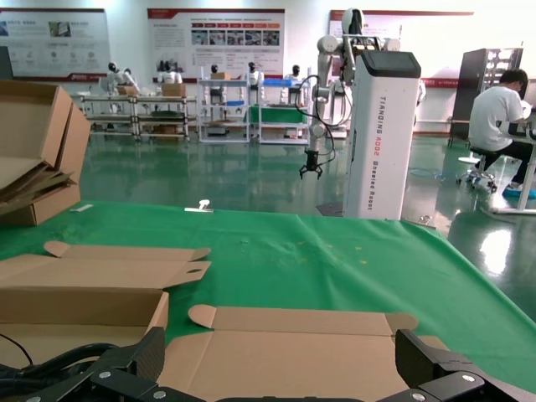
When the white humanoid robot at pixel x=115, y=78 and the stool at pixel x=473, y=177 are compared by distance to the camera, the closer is the stool.
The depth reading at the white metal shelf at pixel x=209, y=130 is 221.2 inches.
